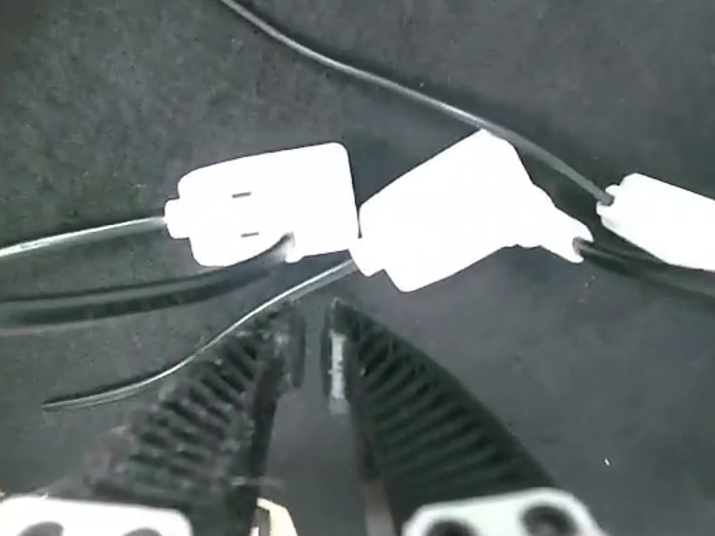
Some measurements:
the spot at (x=501, y=239) distance from lens	175mm
the white socket at (x=266, y=205) depth	176mm
true distance the spot at (x=143, y=325) to the white socket at (x=266, y=205)	70mm
nearest pick (the spot at (x=165, y=184), the spot at (x=433, y=437))	the spot at (x=433, y=437)
nearer of the spot at (x=549, y=313) and the spot at (x=531, y=503)	the spot at (x=531, y=503)
